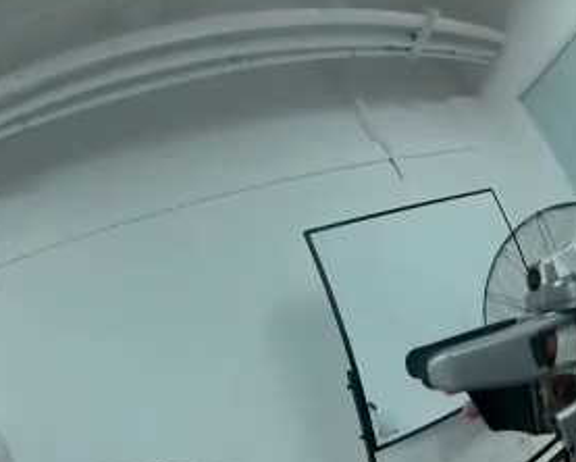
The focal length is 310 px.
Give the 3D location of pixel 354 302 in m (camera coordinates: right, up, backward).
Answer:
(0.268, -0.271, -1.278)

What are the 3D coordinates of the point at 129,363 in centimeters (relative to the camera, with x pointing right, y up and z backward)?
(-68.7, -59.0, -120.2)

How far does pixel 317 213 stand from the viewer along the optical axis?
1.794 metres

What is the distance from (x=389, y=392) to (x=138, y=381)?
1.066 metres

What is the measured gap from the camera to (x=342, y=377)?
1451mm

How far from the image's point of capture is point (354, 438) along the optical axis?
134.8 centimetres

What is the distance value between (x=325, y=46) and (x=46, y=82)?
146.8 centimetres

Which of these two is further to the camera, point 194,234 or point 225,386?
point 194,234

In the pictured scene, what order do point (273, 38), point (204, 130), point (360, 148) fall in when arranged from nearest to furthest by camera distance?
1. point (273, 38)
2. point (204, 130)
3. point (360, 148)

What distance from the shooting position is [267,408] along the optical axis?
1.295 m

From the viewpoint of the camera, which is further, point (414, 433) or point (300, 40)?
point (300, 40)

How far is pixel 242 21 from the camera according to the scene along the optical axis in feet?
4.798

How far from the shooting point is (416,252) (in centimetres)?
146.2

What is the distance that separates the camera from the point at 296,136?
2.011m

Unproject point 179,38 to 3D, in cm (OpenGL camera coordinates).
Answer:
(-42.4, 91.6, -136.7)

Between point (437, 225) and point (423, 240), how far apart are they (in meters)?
0.131

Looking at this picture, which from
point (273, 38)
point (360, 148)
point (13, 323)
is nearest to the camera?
point (13, 323)

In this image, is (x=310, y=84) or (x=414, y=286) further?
(x=310, y=84)

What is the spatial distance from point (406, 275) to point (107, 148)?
5.579ft

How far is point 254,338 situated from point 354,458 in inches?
29.84

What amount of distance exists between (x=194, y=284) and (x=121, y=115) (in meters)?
1.216

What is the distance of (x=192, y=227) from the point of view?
1.573 metres

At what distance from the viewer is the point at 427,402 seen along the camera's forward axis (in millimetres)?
1188
